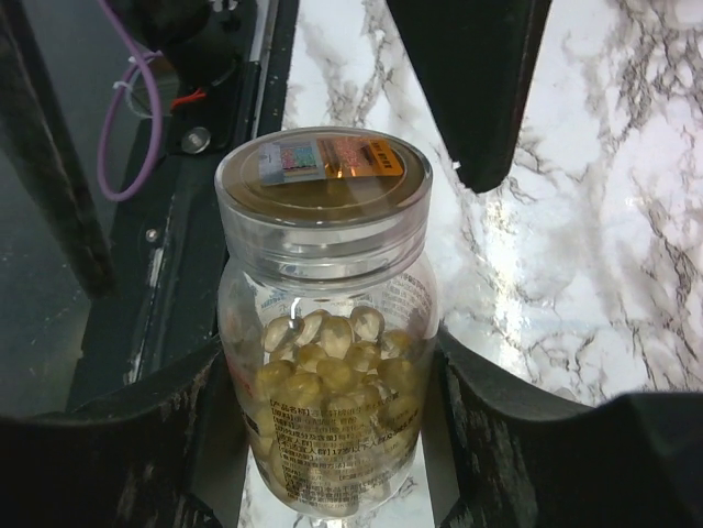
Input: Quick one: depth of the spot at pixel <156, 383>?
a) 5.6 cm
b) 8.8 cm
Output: b) 8.8 cm
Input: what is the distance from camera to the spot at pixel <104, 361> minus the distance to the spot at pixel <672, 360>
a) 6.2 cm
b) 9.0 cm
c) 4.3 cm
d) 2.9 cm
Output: b) 9.0 cm
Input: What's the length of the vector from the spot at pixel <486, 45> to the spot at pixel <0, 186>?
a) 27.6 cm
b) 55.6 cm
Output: b) 55.6 cm
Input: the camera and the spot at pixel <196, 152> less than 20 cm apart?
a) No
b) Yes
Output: a) No
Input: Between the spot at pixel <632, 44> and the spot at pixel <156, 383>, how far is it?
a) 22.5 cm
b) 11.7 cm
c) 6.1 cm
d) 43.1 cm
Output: d) 43.1 cm
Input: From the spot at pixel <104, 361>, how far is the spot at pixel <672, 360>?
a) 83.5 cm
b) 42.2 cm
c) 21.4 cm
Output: b) 42.2 cm
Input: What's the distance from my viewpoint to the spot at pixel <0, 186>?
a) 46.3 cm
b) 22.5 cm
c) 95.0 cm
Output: a) 46.3 cm
